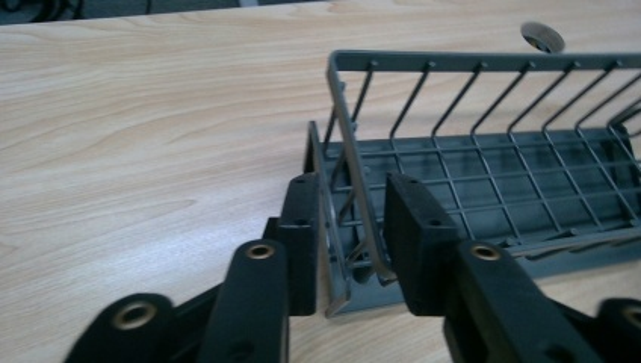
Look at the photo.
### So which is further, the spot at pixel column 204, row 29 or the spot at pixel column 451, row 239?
spot at pixel column 204, row 29

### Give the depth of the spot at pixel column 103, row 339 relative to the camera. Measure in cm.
5.2

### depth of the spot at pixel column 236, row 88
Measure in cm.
24.8

